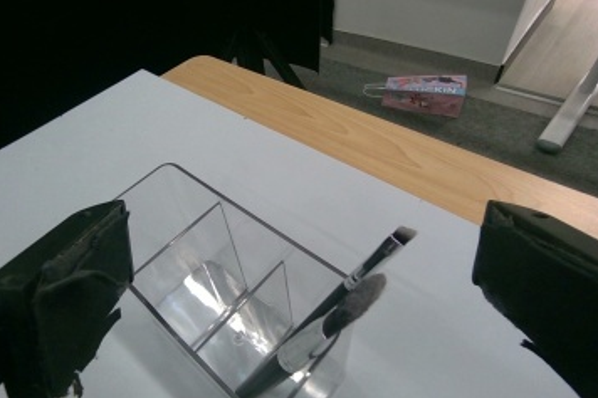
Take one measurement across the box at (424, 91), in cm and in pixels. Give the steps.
Real span ≈ 13.1 cm
Edges: (424, 76), (424, 111)
Span in pixels = 111 - 76 = 35 px
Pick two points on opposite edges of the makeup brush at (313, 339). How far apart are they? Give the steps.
Real span ≈ 1.1 cm
Edges: (304, 328), (323, 351)
Span in pixels = sqrt((323 - 304)^2 + (351 - 328)^2) = 30 px
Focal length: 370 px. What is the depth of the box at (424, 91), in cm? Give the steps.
Distance from the camera = focal length * real span / span in pixels = 370 * 13.1 / 35 = 138.5 cm
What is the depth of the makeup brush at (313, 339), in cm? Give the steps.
Distance from the camera = focal length * real span / span in pixels = 370 * 1.1 / 30 = 13.6 cm
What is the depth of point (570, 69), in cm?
140.6
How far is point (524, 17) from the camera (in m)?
1.31
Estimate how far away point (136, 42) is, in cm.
118.2
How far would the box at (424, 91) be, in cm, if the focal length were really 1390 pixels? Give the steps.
Distance from the camera = focal length * real span / span in pixels = 1390 * 13.1 / 35 = 520.3 cm
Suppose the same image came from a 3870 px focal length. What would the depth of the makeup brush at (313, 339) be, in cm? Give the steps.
Distance from the camera = focal length * real span / span in pixels = 3870 * 1.1 / 30 = 141.9 cm
